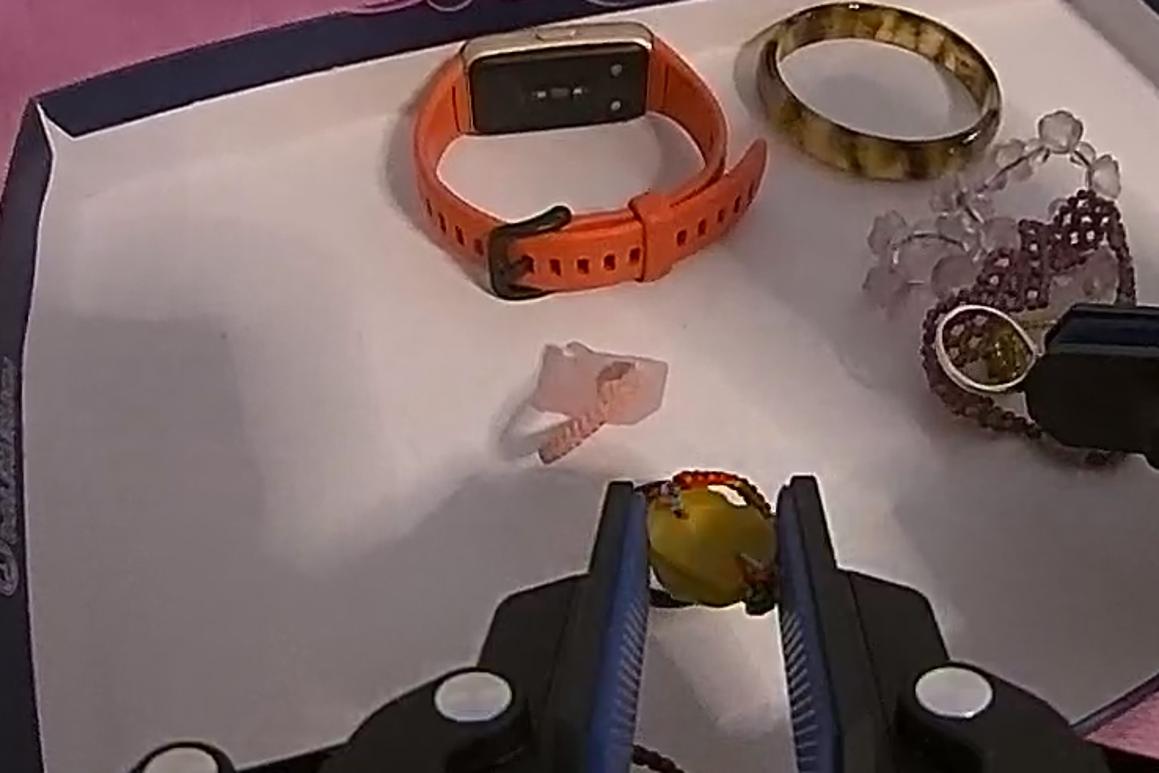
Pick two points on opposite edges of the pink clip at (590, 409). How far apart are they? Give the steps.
True size ~ 2.0 cm
Edges: (531, 397), (641, 420)
Apparent size = sqrt((641 - 531)**2 + (420 - 397)**2) = 112 px
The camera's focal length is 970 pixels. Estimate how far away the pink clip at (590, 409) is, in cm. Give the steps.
Depth = focal length * true size / apparent size = 970 * 2.0 / 112 = 17.3 cm
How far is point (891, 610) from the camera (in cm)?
9.3
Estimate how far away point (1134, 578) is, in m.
0.156
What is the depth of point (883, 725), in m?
0.077
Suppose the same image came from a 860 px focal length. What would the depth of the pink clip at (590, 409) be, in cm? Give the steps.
Depth = focal length * true size / apparent size = 860 * 2.0 / 112 = 15.4 cm
